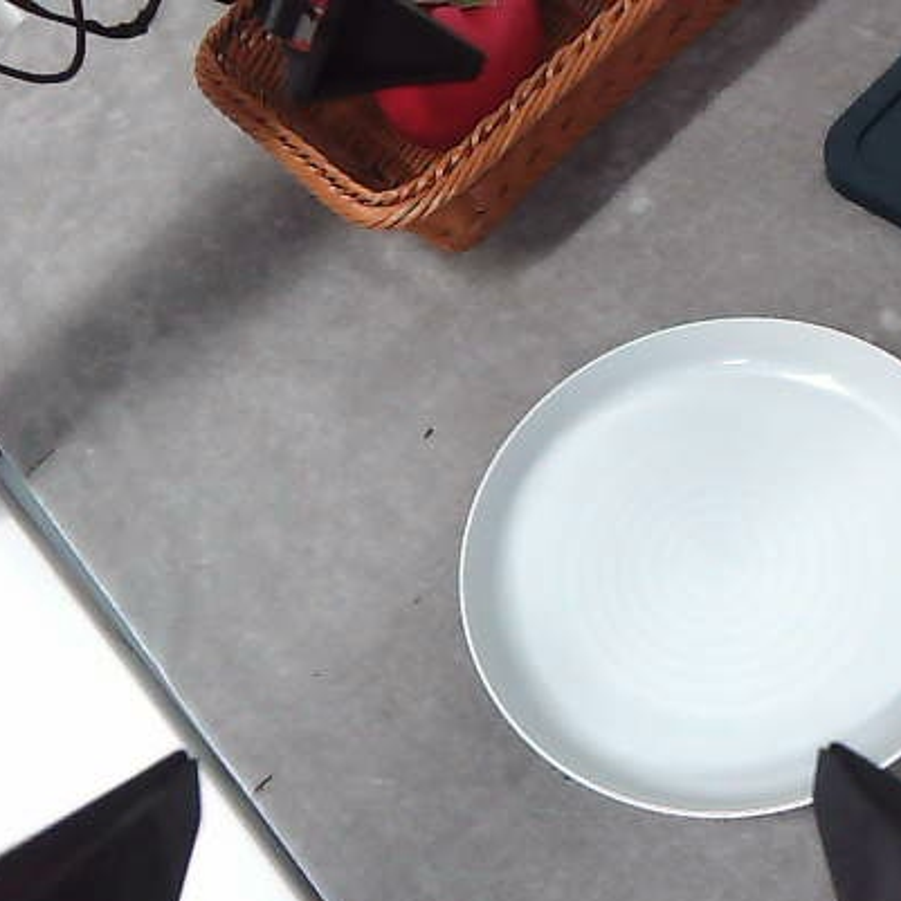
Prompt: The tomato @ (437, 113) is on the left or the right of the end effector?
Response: left

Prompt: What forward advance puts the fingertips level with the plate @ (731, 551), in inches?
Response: 9.2 in

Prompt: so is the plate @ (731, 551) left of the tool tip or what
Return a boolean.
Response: false

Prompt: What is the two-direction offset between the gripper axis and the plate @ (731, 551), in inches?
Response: right: 3.2 in / down: 2.6 in

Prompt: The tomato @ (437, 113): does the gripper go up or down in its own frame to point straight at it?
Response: up

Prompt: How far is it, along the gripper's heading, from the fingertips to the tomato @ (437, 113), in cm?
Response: 39.4 cm

